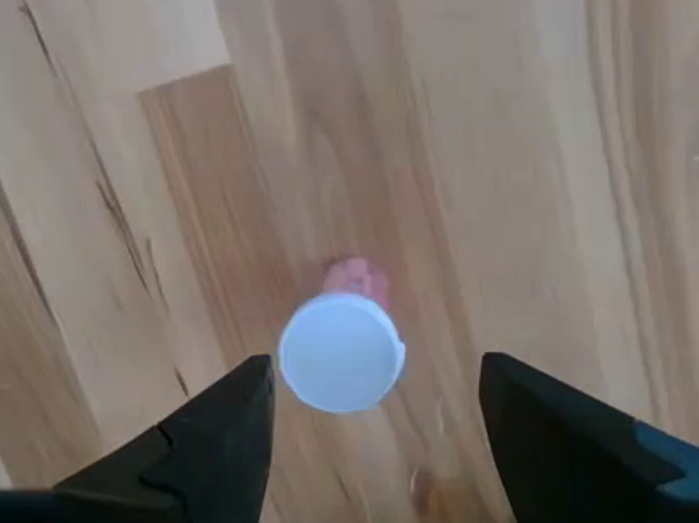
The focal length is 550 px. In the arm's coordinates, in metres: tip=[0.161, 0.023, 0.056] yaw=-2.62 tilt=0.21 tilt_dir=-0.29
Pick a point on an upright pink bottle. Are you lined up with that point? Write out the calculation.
Upright pink bottle: at (342, 352)
Going straight down, the gripper lands at: (389, 361)
Offset right in the image ≈ -0.010 m
Offset up in the image ≈ 0.001 m
Image right, in the arm's axes = (cos(yaw), sin(yaw)) = (cos(-2.62), sin(-2.62)) = (-0.867, -0.498)
Image up, in the arm's axes = (-sin(yaw), cos(yaw)) = (0.498, -0.867)
Move = offset right * image right + offset up * image up = -0.010 * (-0.867, -0.498) + 0.001 * (0.498, -0.867) = (0.009, 0.004) m
Goal = tip + move = (0.161, 0.023) + (0.009, 0.004) = (0.170, 0.027) m
Length of the move = sqrt(0.009^2 + 0.004^2) = 0.010 m
Lined up (within 0.02 m)? 0.010 < 0.02, so yes
